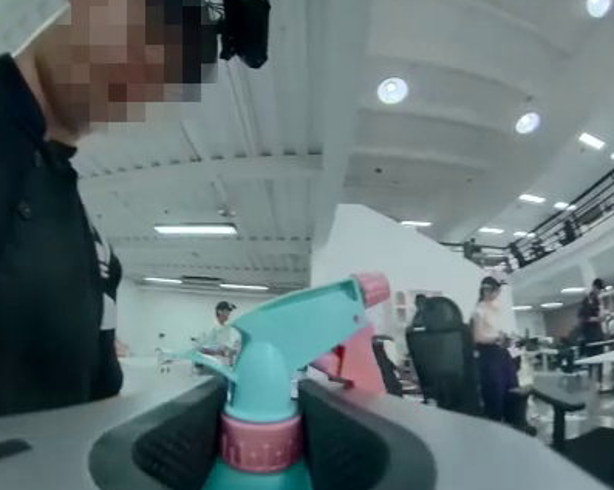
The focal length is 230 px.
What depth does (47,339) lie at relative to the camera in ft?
0.534

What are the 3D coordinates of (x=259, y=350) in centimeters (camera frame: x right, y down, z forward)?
(-1.7, 3.9, 8.0)

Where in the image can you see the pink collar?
(260,441)

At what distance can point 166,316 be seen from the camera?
4.746 metres

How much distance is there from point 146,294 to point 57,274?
5.889 meters

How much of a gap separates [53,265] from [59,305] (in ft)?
0.175

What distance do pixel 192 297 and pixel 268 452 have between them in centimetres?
574.8

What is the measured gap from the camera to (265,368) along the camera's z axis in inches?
2.99

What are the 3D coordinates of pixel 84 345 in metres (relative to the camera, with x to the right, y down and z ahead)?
(-0.310, 0.141, 0.221)

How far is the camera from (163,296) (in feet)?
15.899

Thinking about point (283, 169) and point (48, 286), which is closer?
point (48, 286)

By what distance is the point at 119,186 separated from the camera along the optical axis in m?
2.072

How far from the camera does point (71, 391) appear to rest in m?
0.182

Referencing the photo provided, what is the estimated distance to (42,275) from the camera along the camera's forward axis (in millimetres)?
170

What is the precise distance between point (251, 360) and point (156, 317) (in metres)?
6.048

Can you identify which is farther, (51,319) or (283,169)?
(283,169)

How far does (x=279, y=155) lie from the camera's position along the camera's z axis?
2.144 metres
